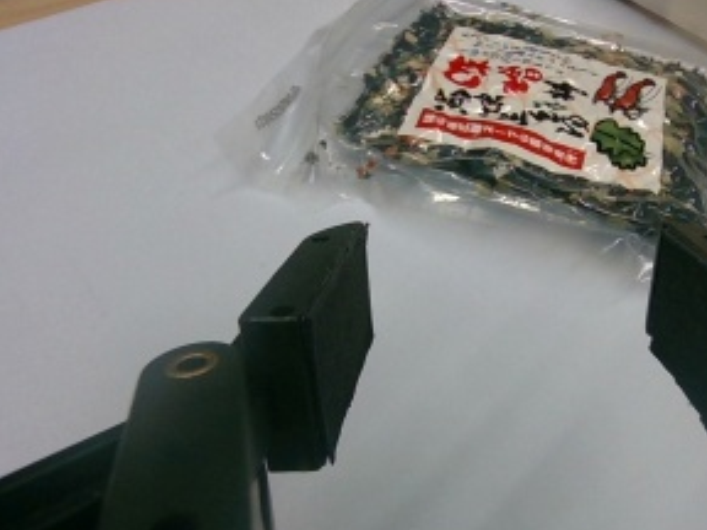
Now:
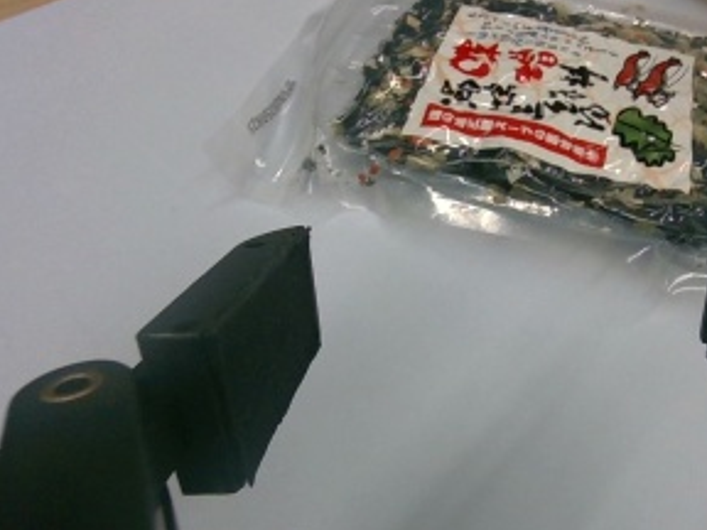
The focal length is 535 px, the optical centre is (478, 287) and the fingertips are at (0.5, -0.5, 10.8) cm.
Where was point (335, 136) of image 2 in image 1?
[336, 133]
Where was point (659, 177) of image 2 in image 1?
[631, 179]
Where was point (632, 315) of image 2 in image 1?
[606, 301]
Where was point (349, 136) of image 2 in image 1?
[349, 134]
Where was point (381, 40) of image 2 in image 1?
[382, 52]
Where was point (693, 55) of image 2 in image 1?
[666, 77]
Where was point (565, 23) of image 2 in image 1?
[550, 45]
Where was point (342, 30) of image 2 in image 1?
[345, 43]
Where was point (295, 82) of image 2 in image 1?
[300, 87]
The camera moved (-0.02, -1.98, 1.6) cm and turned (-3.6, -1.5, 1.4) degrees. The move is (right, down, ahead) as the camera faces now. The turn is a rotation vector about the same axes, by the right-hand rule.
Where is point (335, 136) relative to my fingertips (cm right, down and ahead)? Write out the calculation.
Match in image 1: (336, 133)
Lens distortion: small
With the camera's turn undone = (336, 133) rotated by (3.6, 1.5, -1.4) degrees = (344, 100)
Parallax in y = 100 - 136 = -36 px
Pixels from centre = 100 - 287 = -187 px
Depth = (focal length × move down - pixels from centre × move ahead) / parallax = (535 × (-1.98) - (-187) × 1.6) / (-36) = (-1059.3 - (-299.2)) / (-36) = -760.1 / (-36) = 21.1 cm
Right of the camera = (x - centre x) × depth / focal length = (335 - 478) × 21.1 / 535 = -5.6 cm
Down from the camera = (y - centre y) × depth / focal length = (136 - 287) × 21.1 / 535 = -6.0 cm
From the fingertips = (right, down, depth) - fingertips = (-5.6, -6.0, 21.1) - (0.5, -0.5, 10.8) = (-6.1, -5.5, 10.3) cm
If I closed now, would that point be between the fingertips? no
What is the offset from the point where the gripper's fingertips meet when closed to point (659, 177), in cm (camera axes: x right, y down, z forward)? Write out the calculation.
Match in image 1: (631, 179)
Lens distortion: small
With the camera's turn undone = (631, 179) rotated by (3.6, 1.5, -1.4) degrees = (646, 139)
Parallax in y = 139 - 177 = -38 px
Pixels from centre = 139 - 287 = -148 px
Depth = (focal length × move down - pixels from centre × move ahead) / parallax = (535 × (-1.98) - (-148) × 1.6) / (-38) = (-1059.3 - (-236.8)) / (-38) = -822.5 / (-38) = 21.6 cm
Right of the camera = (x - centre x) × depth / focal length = (659 - 478) × 21.6 / 535 = 7.3 cm
Down from the camera = (y - centre y) × depth / focal length = (177 - 287) × 21.6 / 535 = -4.4 cm
From the fingertips = (right, down, depth) - fingertips = (7.3, -4.4, 21.6) - (0.5, -0.5, 10.8) = (6.8, -3.9, 10.8) cm
If I closed now, would that point be between the fingertips? no
